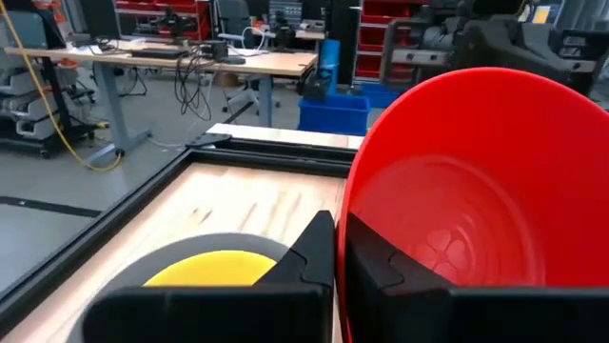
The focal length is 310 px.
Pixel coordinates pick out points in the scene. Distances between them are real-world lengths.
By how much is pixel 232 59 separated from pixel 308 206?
5.411 ft

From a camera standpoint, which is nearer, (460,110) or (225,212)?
(460,110)

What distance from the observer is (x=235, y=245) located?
0.243m

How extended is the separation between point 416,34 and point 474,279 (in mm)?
207

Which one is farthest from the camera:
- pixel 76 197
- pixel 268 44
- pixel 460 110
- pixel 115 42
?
pixel 268 44

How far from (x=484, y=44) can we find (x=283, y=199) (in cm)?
28.0

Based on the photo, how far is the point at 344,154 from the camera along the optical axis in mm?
508

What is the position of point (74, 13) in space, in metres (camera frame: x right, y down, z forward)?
(-2.944, -2.029, 3.860)

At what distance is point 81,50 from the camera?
5.889 ft

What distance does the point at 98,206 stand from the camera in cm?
175.1

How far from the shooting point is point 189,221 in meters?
0.360

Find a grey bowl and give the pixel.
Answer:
(124,282)

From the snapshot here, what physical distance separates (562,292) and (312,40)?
3.573m

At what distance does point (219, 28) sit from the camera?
3.183 m

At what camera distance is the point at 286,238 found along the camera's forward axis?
0.342 meters

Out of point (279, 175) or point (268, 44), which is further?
point (268, 44)

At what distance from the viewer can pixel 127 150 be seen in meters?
2.395

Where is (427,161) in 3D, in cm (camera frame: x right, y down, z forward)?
(5.4, -0.6, 13.8)
